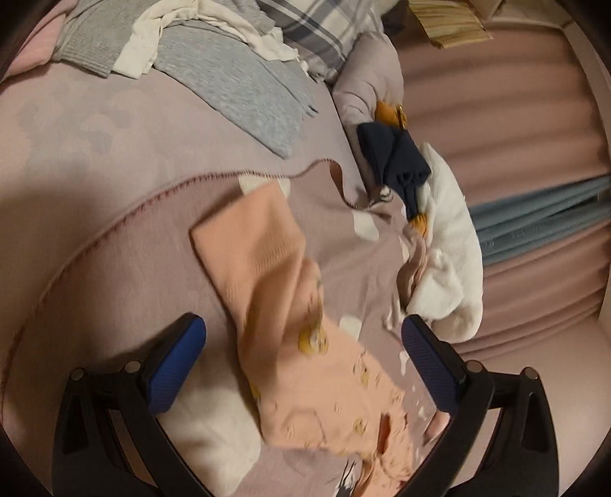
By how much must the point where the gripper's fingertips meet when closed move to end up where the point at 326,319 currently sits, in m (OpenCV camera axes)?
(0.018, 0.025, 0.068)

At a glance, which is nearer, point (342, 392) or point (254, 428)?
point (254, 428)

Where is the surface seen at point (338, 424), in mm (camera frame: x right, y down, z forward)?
(28, 154, 165)

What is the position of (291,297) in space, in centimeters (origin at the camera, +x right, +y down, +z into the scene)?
(-0.7, 2.4, 11.6)

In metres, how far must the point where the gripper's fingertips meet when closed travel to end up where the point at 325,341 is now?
0.074

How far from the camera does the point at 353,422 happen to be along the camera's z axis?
0.182 metres

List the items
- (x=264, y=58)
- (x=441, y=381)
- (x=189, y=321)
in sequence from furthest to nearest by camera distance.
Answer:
(x=264, y=58) > (x=189, y=321) > (x=441, y=381)

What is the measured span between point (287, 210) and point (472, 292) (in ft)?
2.112

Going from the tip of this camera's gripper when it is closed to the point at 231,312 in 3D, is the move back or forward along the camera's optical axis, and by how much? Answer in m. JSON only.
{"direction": "back", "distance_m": 0.020}

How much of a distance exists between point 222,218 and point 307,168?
168 mm

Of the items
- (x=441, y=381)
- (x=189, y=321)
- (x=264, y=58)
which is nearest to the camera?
(x=441, y=381)

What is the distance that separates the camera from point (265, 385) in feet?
0.331

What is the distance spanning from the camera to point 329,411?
0.165 m

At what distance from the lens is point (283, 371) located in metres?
0.111

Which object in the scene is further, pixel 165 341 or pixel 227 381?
pixel 227 381

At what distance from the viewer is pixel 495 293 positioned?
45.30 inches

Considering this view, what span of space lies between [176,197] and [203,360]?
0.255ft

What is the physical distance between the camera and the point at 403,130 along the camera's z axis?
0.519 m

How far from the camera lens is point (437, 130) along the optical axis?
0.999 meters

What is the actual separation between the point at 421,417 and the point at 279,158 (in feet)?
2.861

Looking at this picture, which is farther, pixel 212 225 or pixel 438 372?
pixel 212 225

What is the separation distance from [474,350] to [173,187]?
204.3 cm

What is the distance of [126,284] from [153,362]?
0.031 m

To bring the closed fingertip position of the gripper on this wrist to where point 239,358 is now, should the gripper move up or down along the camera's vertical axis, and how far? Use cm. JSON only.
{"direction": "down", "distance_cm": 2.0}

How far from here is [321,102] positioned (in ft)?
1.299

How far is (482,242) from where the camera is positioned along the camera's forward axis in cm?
108.8

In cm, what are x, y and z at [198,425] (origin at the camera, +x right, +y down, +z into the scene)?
(-4.8, 7.8, 7.5)
